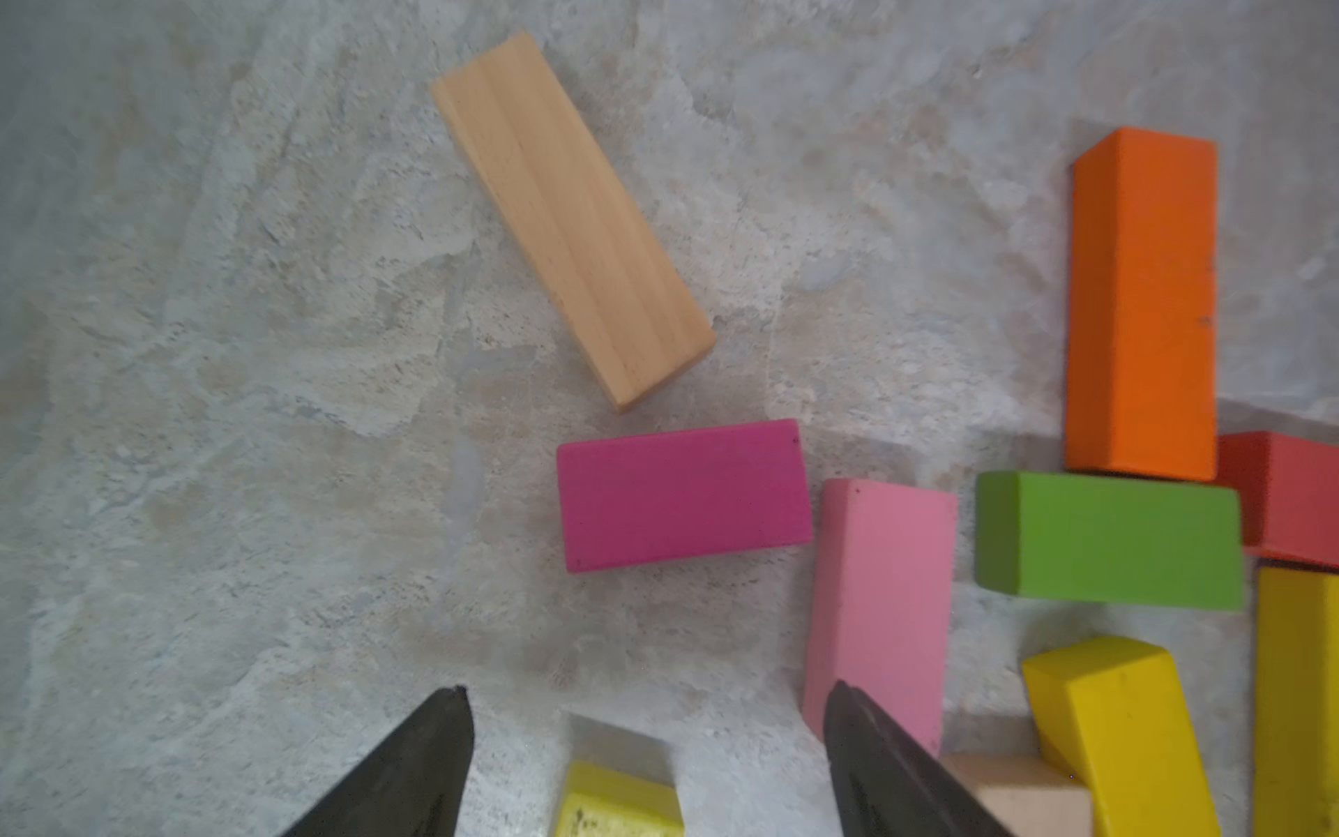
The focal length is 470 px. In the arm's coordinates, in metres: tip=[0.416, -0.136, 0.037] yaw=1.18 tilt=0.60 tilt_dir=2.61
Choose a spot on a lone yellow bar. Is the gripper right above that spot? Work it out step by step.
Lone yellow bar: at (616, 797)
Going straight down, the gripper lands at: (643, 667)
Error right in the picture ~ -0.007 m
Error up in the picture ~ -0.023 m
Picture right, in the arm's axes = (cos(yaw), sin(yaw)) = (cos(1.18), sin(1.18)) = (0.381, 0.925)
Picture up, in the arm's axes = (-sin(yaw), cos(yaw)) = (-0.925, 0.381)
Move = error right * picture right + error up * picture up = -0.007 * (0.381, 0.925) + (-0.023) * (-0.925, 0.381) = (0.019, -0.015) m
Target = tip + move = (0.416, -0.136) + (0.019, -0.015) = (0.435, -0.151) m
Distance to move = sqrt(0.019**2 + (-0.015)**2) = 0.024 m
Lined up (within 0.02 m)? 0.024 >= 0.02, so no
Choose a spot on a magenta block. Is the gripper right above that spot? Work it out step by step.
Magenta block: at (684, 496)
Going straight down, the gripper lands at: (643, 667)
Error right in the picture ~ 0.008 m
Error up in the picture ~ 0.039 m
Picture right, in the arm's axes = (cos(yaw), sin(yaw)) = (cos(1.18), sin(1.18)) = (0.381, 0.925)
Picture up, in the arm's axes = (-sin(yaw), cos(yaw)) = (-0.925, 0.381)
Move = error right * picture right + error up * picture up = 0.008 * (0.381, 0.925) + 0.039 * (-0.925, 0.381) = (-0.033, 0.022) m
Target = tip + move = (0.416, -0.136) + (-0.033, 0.022) = (0.383, -0.114) m
Distance to move = sqrt((-0.033)**2 + 0.022**2) = 0.040 m
Lined up (within 0.02 m)? 0.040 >= 0.02, so no
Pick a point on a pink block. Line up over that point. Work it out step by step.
Pink block: at (879, 601)
Going straight down, the gripper lands at: (643, 667)
Error right in the picture ~ 0.053 m
Error up in the picture ~ 0.016 m
Picture right, in the arm's axes = (cos(yaw), sin(yaw)) = (cos(1.18), sin(1.18)) = (0.381, 0.925)
Picture up, in the arm's axes = (-sin(yaw), cos(yaw)) = (-0.925, 0.381)
Move = error right * picture right + error up * picture up = 0.053 * (0.381, 0.925) + 0.016 * (-0.925, 0.381) = (0.005, 0.055) m
Target = tip + move = (0.416, -0.136) + (0.005, 0.055) = (0.421, -0.081) m
Distance to move = sqrt(0.005**2 + 0.055**2) = 0.055 m
Lined up before moving (within 0.02 m)? 0.055 >= 0.02, so no
